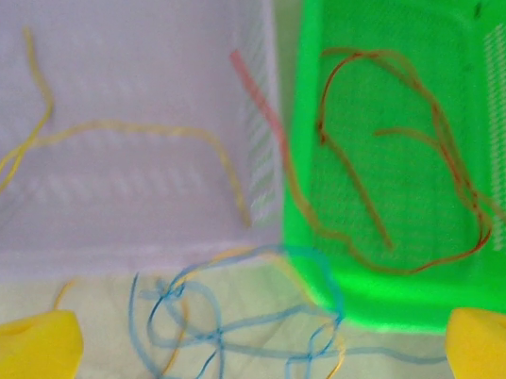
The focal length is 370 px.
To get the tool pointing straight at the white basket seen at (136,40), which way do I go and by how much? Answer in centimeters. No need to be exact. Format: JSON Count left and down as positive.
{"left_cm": 11, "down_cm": -5}

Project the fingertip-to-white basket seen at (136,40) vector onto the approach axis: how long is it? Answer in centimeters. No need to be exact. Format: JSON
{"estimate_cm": 28}

